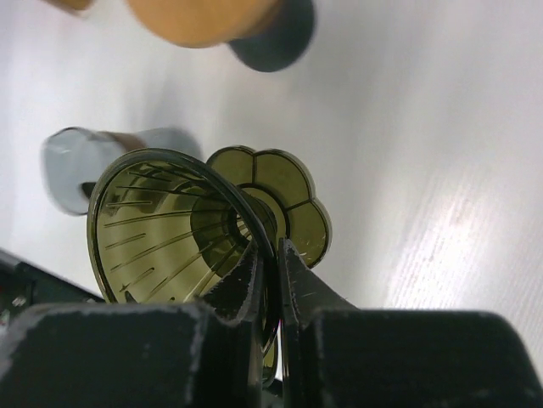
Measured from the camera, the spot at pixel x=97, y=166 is 27.4 cm away.
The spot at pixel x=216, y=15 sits 19.4 cm from the camera.
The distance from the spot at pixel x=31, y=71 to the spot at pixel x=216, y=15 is 38.5 cm.
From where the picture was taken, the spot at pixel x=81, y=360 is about 3.0 cm away.
